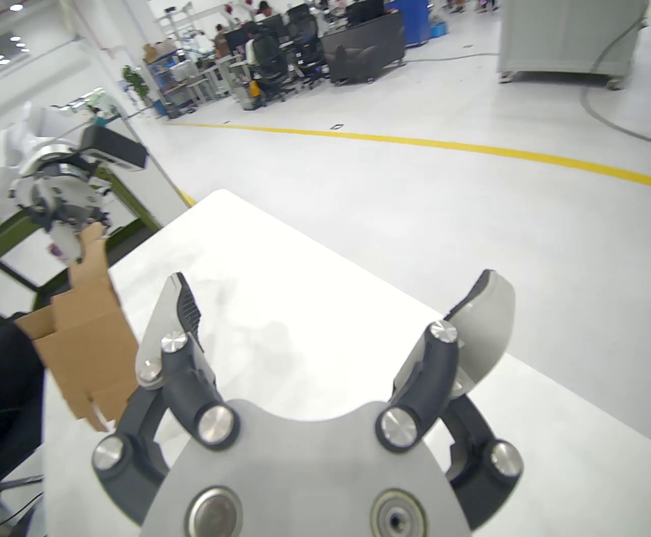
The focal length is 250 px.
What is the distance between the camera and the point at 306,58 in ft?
7.611

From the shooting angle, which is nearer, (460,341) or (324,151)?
(460,341)

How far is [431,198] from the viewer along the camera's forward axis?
1.338 m

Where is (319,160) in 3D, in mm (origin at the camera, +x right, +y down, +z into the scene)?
(-2, -760, 1957)

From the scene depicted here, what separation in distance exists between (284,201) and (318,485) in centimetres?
173.5

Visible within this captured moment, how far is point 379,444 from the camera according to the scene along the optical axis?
5.6cm

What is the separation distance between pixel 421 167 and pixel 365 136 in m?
0.691

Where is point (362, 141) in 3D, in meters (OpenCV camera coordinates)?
(0.354, -0.936, 1.989)

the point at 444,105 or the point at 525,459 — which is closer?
the point at 525,459

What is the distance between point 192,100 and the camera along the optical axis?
3.354m

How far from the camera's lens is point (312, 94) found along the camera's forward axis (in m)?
2.817

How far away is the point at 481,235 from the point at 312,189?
3.552 feet

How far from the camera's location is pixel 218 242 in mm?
574

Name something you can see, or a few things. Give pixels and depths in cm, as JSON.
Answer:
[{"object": "carton", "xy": [84, 336], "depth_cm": 23.5}]

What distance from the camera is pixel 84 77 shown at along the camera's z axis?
434.5cm

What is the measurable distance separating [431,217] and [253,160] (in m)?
1.735

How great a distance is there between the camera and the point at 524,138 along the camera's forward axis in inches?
57.76

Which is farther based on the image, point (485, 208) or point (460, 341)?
point (485, 208)
